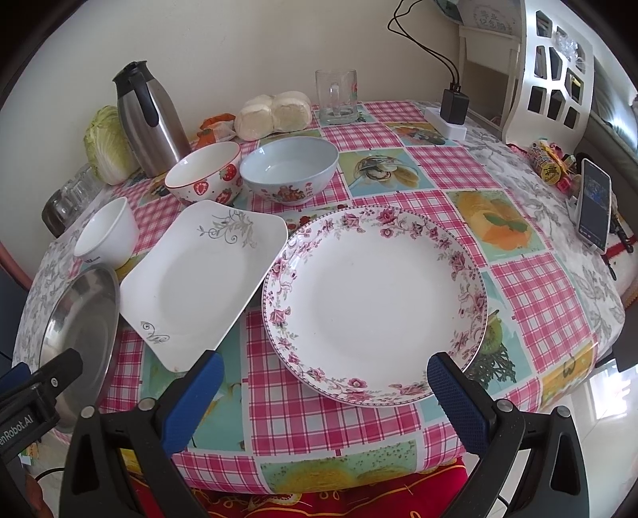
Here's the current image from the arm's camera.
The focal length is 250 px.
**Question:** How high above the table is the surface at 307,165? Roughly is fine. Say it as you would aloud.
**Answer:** three centimetres

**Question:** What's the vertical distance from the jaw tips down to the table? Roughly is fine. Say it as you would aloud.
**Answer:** six centimetres

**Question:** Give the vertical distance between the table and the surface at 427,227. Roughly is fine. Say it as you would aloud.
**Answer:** two centimetres

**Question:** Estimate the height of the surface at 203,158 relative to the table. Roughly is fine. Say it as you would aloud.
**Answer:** four centimetres

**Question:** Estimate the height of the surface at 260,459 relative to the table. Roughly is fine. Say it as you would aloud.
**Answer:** zero centimetres

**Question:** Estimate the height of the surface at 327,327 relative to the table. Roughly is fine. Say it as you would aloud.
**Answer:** zero centimetres

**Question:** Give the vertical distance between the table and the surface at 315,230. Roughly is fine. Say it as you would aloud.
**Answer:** two centimetres

